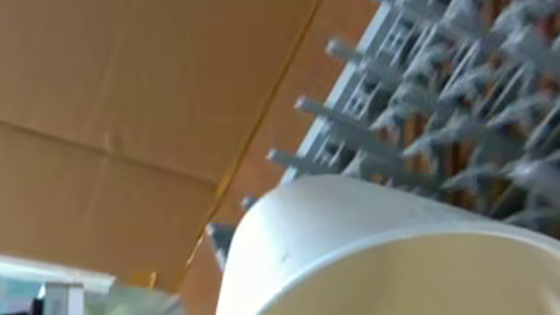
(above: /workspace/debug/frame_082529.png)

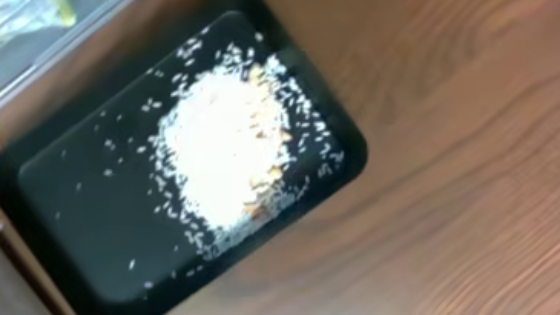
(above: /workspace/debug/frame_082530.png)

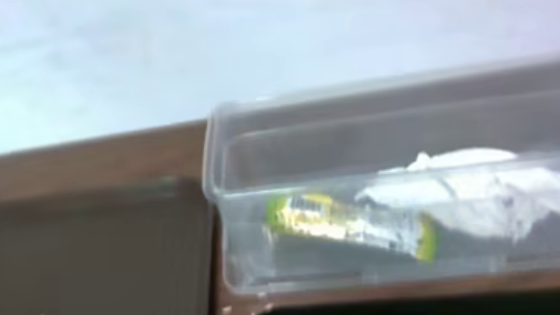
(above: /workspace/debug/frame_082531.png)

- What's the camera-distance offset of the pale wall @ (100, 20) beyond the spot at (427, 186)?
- 16.2 cm.
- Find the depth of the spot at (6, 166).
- I'd estimate 60.9 cm.
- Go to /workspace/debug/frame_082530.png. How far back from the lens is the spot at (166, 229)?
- 42.2 cm from the camera.
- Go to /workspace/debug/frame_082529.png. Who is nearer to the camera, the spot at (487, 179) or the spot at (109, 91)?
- The spot at (487, 179), it seems.
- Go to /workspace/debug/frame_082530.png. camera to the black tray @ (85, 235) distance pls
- Somewhere near 41.4 cm.
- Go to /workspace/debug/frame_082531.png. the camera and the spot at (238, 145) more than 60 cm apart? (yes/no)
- no
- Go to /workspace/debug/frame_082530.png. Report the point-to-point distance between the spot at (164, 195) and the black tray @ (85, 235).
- About 7.9 cm, straight-line.
